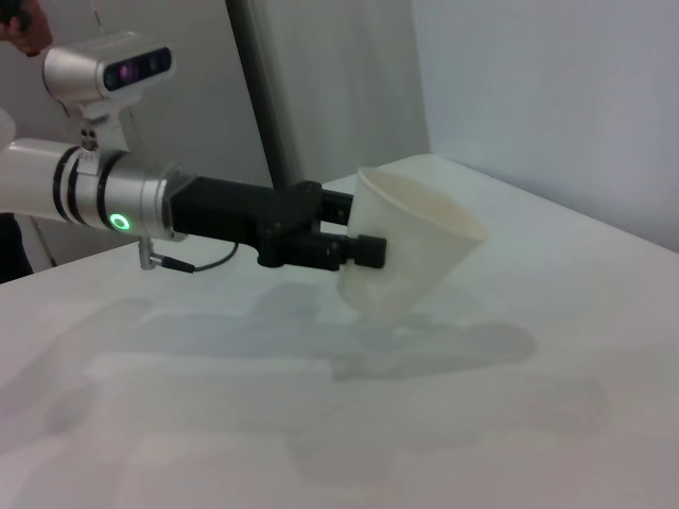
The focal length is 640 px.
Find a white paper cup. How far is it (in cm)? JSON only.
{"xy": [430, 232], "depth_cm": 39.0}
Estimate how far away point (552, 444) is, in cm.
38.2
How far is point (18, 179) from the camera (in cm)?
40.8
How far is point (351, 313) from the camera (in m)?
0.55
